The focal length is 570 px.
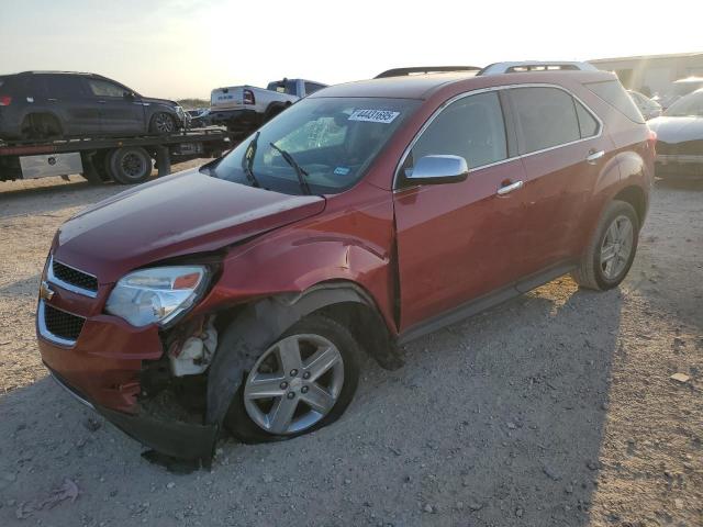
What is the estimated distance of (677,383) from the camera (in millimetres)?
3445

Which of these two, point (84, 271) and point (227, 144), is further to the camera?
point (227, 144)

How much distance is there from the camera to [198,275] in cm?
255

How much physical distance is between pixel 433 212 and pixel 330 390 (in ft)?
3.75

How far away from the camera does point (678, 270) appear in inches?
207

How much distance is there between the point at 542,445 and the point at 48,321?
2.60 meters

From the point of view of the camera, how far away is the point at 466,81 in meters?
3.57

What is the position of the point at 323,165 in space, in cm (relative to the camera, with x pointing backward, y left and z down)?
(-333, 16, -58)

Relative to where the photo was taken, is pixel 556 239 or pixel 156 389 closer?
pixel 156 389

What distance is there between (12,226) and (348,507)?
770cm

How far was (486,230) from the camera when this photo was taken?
11.5ft

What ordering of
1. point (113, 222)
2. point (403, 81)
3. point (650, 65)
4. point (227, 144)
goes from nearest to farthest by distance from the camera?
point (113, 222) < point (403, 81) < point (227, 144) < point (650, 65)

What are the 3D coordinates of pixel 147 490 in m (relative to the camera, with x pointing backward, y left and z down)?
(-2.70, 0.97, 1.08)

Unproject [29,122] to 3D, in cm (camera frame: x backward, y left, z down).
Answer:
(-1095, 620, -271)

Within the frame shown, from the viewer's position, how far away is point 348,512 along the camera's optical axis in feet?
8.29

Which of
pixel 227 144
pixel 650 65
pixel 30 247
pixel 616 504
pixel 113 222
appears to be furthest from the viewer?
pixel 650 65

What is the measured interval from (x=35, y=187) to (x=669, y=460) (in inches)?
515

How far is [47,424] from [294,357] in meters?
1.54

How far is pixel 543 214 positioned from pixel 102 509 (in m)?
3.11

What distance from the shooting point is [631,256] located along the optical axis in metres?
4.89

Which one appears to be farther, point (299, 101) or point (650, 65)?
point (650, 65)

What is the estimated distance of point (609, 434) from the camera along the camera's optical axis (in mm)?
2994

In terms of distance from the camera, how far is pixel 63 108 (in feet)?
37.1
